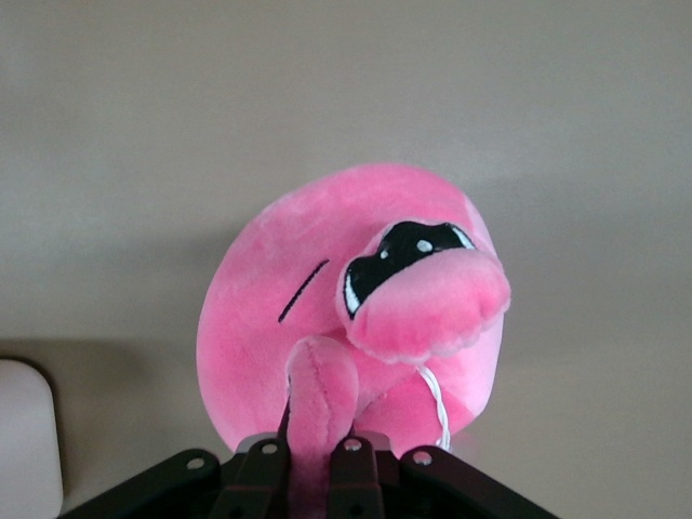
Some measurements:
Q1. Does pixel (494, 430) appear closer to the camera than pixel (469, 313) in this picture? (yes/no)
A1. No.

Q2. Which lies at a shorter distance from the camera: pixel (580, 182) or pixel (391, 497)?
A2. Pixel (391, 497).

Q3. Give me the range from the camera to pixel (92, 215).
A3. 41.7 cm.

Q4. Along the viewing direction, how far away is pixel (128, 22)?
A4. 39.1 cm.

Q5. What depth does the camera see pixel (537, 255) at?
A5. 40.6 cm.

